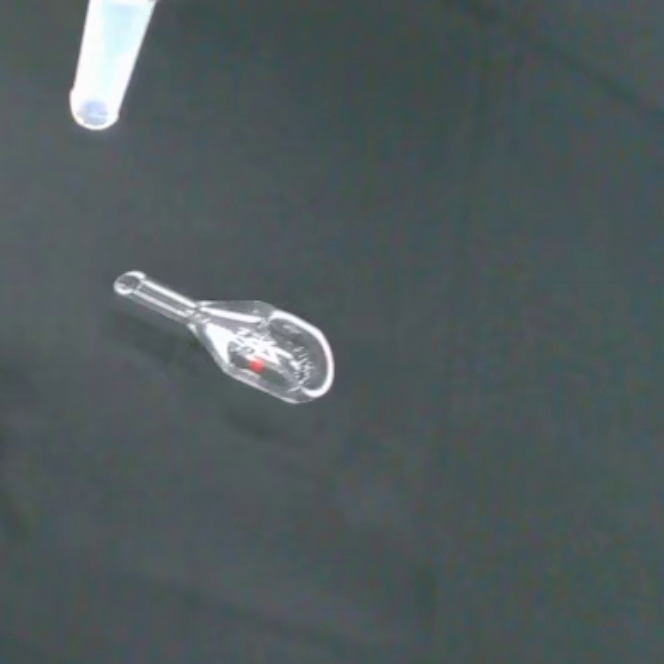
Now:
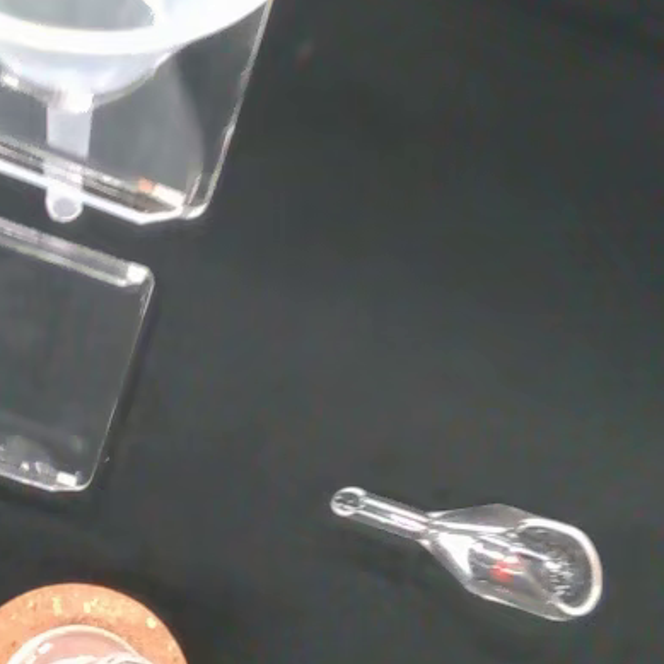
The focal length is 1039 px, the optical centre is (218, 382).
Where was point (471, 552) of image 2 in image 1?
[231, 343]
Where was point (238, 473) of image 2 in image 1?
[32, 249]
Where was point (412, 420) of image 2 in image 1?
[190, 230]
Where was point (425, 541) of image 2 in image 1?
[193, 326]
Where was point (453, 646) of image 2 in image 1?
[208, 415]
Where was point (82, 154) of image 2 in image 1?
out of view
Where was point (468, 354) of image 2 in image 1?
[243, 183]
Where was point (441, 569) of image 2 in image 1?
[204, 354]
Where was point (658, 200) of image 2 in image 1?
[410, 87]
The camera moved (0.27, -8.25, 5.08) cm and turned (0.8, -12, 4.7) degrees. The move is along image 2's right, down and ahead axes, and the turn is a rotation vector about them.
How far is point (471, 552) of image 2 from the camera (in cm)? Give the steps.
Same point in image 1: (231, 343)
Lens distortion: small
Corrected for the turn = (231, 343) rotated by (-0.8, 12, -4.7) degrees = (449, 347)
Parallax in y = 347 − 552 = -205 px
Pixels from centre = 347 − 382 = -35 px
Depth = (focal length × move down − pixels from centre × move ahead) ÷ parallax = (1039 × (-8.25) − (-35) × 5.08) ÷ (-205) = (-8571.75 − (-177.8)) ÷ (-205) = -8393.95 ÷ (-205) = 40.9 cm
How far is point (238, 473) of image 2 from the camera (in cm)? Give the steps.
Same point in image 1: (32, 249)
Lens distortion: small
Corrected for the turn = (32, 249) rotated by (-0.8, 12, -4.7) degrees = (242, 272)
Parallax in y = 272 − 473 = -201 px
Pixels from centre = 272 − 382 = -110 px
Depth = (focal length × move down − pixels from centre × move ahead) ÷ parallax = (1039 × (-8.25) − (-110) × 5.08) ÷ (-201) = (-8571.75 − (-558.8)) ÷ (-201) = -8012.95 ÷ (-201) = 39.9 cm
